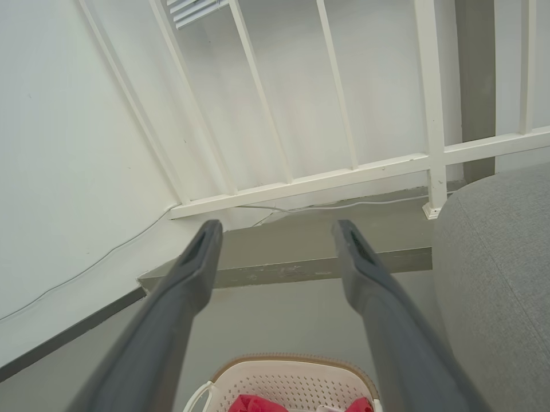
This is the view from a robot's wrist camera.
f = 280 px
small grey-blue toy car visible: N
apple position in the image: not in view
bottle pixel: not in view
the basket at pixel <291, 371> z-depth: 483 millimeters
